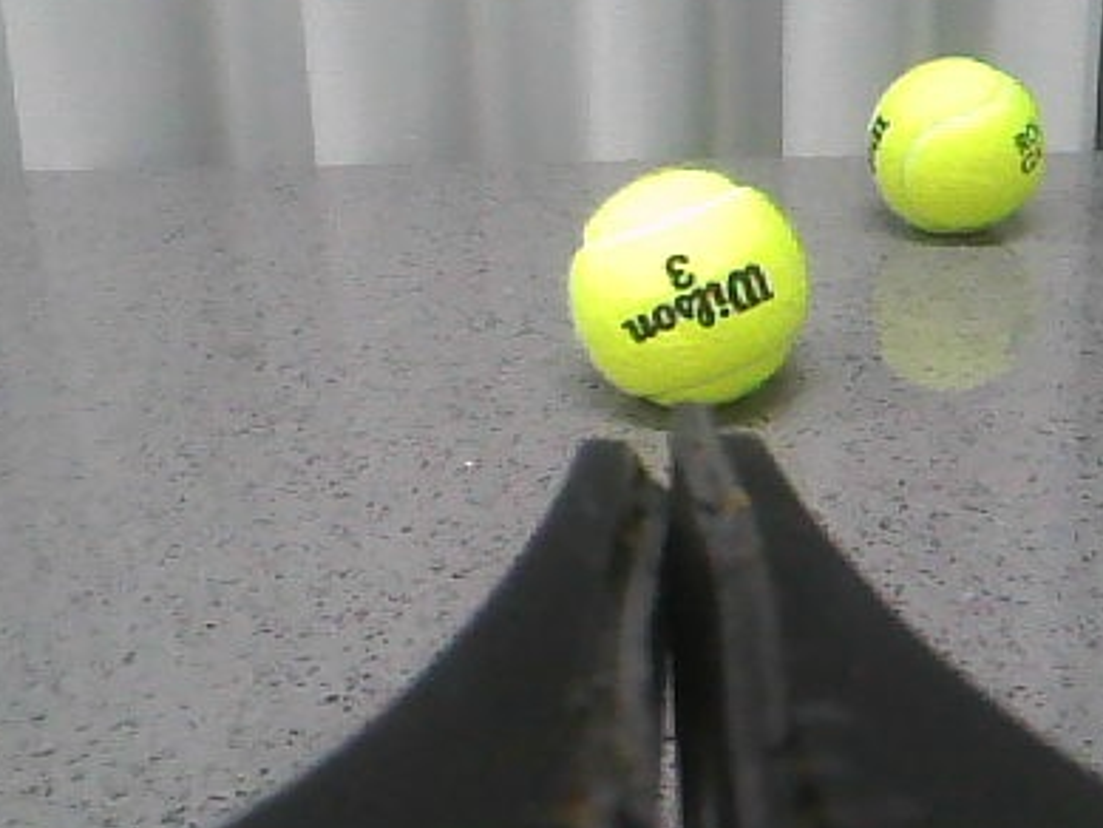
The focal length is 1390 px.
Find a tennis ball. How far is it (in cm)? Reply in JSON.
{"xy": [687, 290], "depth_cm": 37.2}
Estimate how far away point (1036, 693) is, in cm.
27.4
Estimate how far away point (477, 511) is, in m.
0.349
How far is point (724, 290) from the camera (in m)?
0.373
